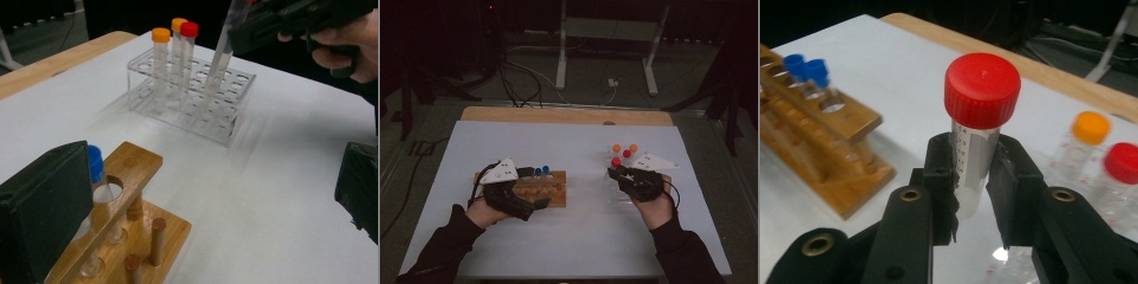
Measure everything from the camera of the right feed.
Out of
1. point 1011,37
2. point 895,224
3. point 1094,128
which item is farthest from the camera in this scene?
point 1011,37

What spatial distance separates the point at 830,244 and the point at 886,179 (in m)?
0.21

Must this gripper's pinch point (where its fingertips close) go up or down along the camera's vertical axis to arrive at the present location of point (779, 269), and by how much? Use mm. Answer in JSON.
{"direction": "down", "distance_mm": 18}

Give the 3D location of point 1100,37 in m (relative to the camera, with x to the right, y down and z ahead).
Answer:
(1.097, -0.757, 1.855)

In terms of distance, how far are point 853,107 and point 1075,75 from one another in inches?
63.04

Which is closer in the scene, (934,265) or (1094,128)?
(1094,128)

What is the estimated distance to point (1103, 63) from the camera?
148.6cm

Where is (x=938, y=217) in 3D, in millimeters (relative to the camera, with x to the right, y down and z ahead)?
(-3, 22, 77)

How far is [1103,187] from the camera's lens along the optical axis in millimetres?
146

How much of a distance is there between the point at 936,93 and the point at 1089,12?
6.377ft

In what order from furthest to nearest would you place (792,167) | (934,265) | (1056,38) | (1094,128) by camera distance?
(1056,38) > (792,167) > (934,265) > (1094,128)

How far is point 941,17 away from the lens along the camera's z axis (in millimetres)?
1500

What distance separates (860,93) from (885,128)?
0.285 feet

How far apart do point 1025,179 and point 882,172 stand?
209mm

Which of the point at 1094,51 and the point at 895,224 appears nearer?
the point at 895,224

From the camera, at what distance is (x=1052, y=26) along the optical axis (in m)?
1.98

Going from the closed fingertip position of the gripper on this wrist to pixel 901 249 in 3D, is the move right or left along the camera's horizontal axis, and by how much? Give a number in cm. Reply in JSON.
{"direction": "left", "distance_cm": 1.7}

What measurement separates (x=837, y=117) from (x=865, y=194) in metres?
0.08

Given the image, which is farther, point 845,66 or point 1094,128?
point 845,66

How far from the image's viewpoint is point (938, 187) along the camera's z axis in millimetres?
74

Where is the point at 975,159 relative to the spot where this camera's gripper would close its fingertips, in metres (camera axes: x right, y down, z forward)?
(0.001, -0.001, -0.032)

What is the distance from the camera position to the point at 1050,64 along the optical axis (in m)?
1.61

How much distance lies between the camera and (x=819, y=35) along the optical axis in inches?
19.81

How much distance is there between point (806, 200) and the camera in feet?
0.83

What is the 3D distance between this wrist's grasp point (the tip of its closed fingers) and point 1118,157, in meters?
0.08

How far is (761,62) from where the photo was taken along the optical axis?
10.98 inches

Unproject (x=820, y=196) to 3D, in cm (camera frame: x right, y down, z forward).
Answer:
(-12.2, 5.2, 24.2)
